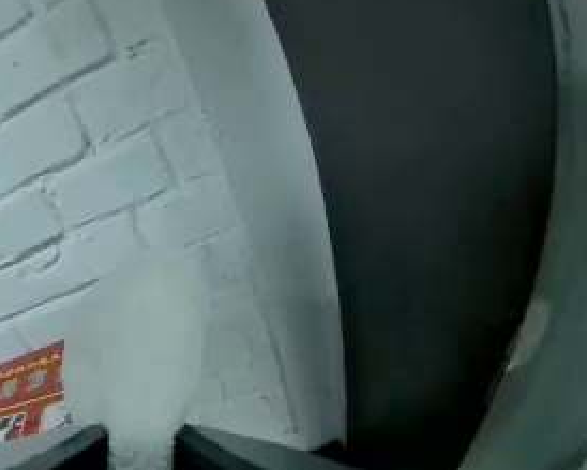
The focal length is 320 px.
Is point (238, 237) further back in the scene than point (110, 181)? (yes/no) yes
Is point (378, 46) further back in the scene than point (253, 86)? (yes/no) no
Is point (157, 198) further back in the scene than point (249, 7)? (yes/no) yes
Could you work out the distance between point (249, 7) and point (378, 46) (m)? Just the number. 0.125
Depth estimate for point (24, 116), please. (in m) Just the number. 0.209
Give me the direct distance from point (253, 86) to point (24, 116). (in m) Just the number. 0.200
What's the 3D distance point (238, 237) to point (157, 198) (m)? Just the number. 0.093
